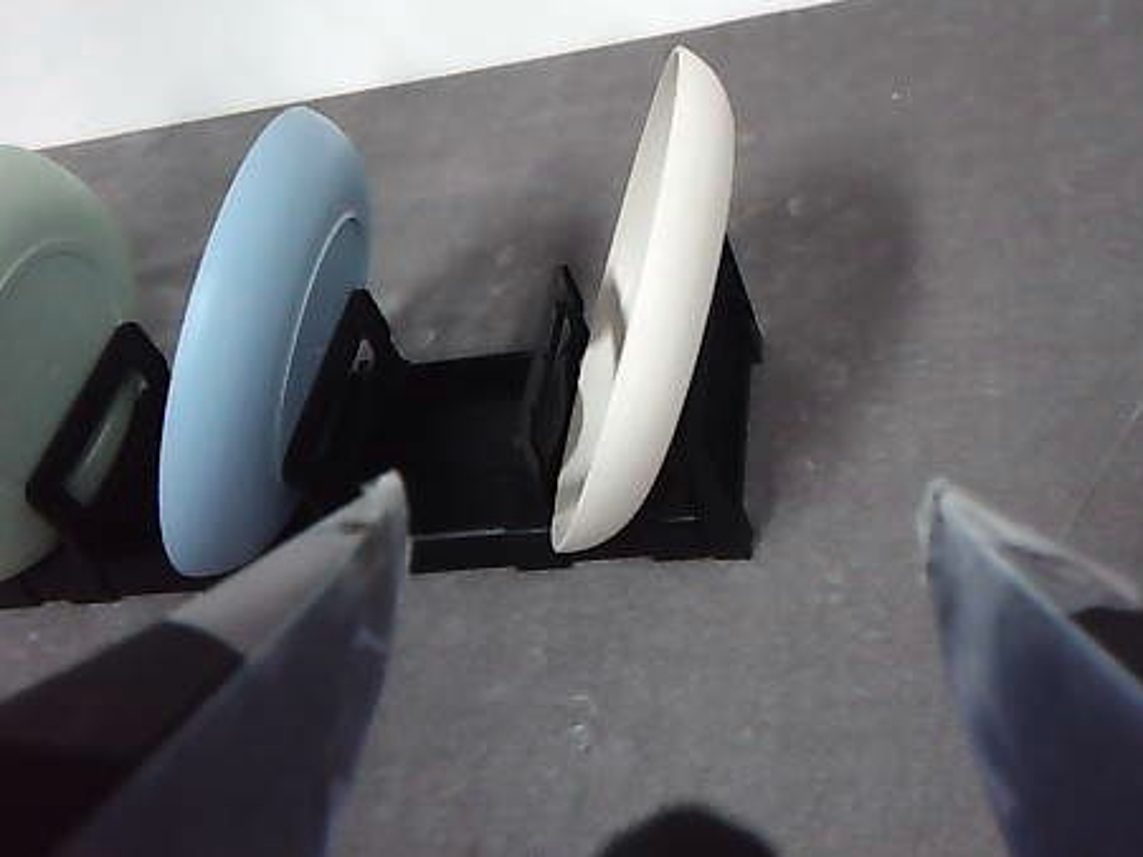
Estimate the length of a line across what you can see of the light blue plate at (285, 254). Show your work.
Real size ≈ 18.2 cm
Edges: (187, 571), (332, 125)
Size in the image = sqrt((332 - 187)^2 + (571 - 125)^2) = 469 px
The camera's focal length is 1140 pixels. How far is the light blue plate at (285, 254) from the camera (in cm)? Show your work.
Distance from the camera = focal length * real size / size in the image = 1140 * 18.2 / 469 = 44.2 cm
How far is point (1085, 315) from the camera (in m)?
0.502
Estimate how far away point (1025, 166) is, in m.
0.579
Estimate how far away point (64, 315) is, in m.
0.527
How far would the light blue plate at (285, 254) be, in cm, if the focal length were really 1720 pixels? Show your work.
Distance from the camera = focal length * real size / size in the image = 1720 * 18.2 / 469 = 66.7 cm
